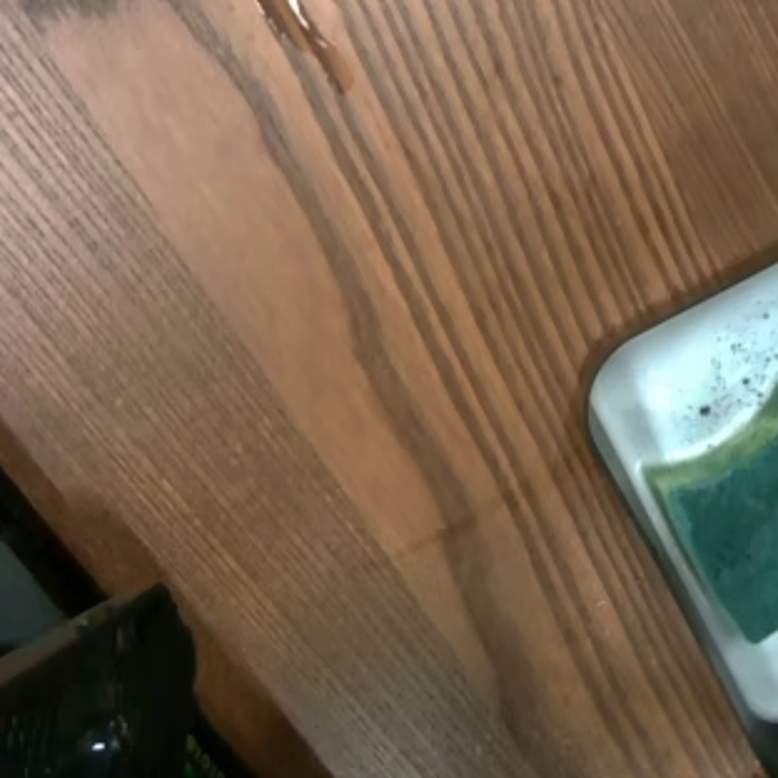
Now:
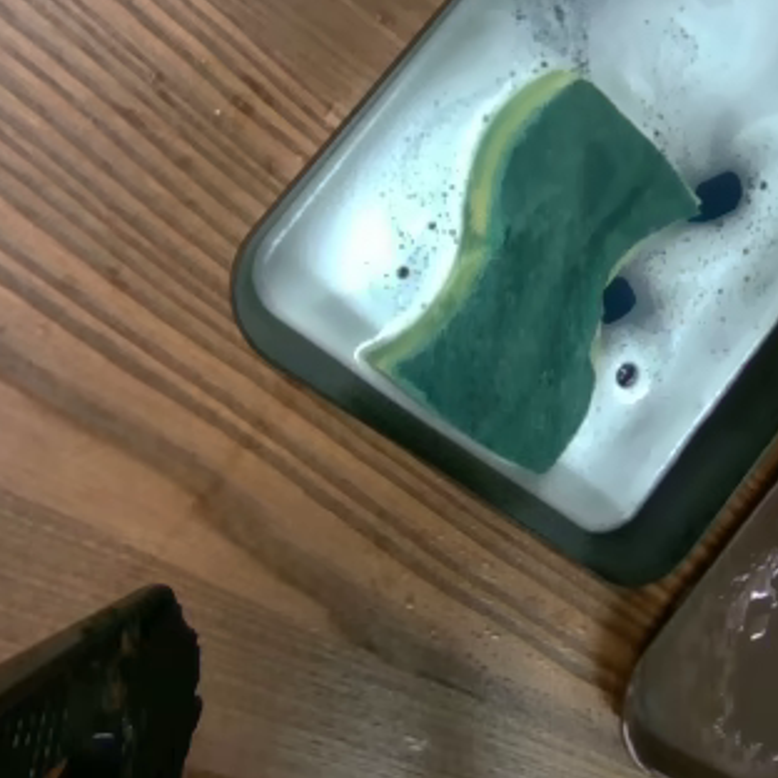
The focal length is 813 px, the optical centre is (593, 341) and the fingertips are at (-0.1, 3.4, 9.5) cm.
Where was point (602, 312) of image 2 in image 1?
out of view
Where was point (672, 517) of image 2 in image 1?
out of view
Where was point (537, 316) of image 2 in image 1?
out of view
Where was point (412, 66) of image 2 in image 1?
out of view
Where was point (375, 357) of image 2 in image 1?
[654, 474]
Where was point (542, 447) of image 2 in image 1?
[763, 618]
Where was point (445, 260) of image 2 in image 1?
[743, 415]
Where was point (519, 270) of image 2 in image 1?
out of view
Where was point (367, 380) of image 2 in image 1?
[637, 491]
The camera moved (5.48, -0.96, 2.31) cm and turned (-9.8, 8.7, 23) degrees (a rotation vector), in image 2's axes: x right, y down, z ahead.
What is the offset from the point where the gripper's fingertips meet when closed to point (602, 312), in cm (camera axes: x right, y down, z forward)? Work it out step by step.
In image 1: out of view, so can't triangulate
Depth ≈ 26.9 cm
Right of the camera = (x - centre x) * depth / focal length = (602 - 593) * 26.9 / 813 = 0.3 cm
Down from the camera = (y - centre y) * depth / focal length = (312 - 341) * 26.9 / 813 = -1.0 cm
From the fingertips = (right, down, depth) - fingertips = (0.3, -1.0, 26.9) - (-0.1, 3.4, 9.5) = (0.4, -4.4, 17.4) cm
Would closing now pinch that exact spot? no
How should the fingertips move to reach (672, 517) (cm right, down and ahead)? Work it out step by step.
In image 1: out of view, so can't triangulate
Depth ≈ 30.9 cm
Right of the camera = (x - centre x) * depth / focal length = (672 - 593) * 30.9 / 813 = 3.0 cm
Down from the camera = (y - centre y) * depth / focal length = (517 - 341) * 30.9 / 813 = 6.7 cm
From the fingertips = (right, down, depth) - fingertips = (3.0, 6.7, 30.9) - (-0.1, 3.4, 9.5) = (3.1, 3.3, 21.4) cm
Would closing now pinch that exact spot? no
